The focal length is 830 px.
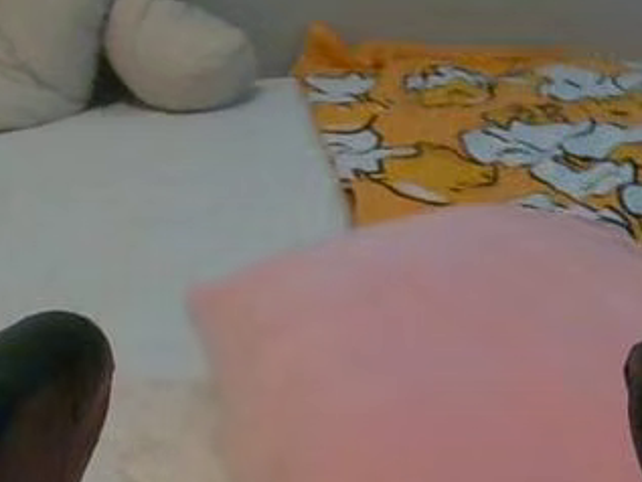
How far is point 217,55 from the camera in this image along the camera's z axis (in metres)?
1.109

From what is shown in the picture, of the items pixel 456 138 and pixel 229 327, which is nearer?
pixel 229 327

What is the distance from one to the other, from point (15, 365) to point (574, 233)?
369mm

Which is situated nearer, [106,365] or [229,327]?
[106,365]

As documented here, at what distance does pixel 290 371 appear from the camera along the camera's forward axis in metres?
0.331

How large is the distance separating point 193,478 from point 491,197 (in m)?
0.446

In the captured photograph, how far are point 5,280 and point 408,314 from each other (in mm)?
453

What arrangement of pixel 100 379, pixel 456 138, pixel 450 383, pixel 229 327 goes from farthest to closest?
pixel 456 138 > pixel 229 327 > pixel 450 383 > pixel 100 379

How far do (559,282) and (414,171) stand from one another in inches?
19.50

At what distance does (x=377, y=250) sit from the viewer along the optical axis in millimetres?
408

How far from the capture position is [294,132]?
1.014 metres

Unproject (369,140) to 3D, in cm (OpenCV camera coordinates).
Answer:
(5.3, -11.2, 94.4)

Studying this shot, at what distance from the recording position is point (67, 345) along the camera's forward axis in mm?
92

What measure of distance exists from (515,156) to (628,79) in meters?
0.385

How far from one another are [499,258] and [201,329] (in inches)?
6.43

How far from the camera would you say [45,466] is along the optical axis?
80 millimetres

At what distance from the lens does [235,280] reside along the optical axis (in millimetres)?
454

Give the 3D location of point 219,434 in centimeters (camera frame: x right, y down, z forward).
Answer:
(-5.8, 11.1, 46.4)

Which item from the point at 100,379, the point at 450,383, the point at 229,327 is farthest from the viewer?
the point at 229,327

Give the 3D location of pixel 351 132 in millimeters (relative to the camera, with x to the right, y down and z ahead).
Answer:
(34, -126, 980)

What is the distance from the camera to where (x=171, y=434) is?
46.6 centimetres

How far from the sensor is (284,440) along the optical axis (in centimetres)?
29.8
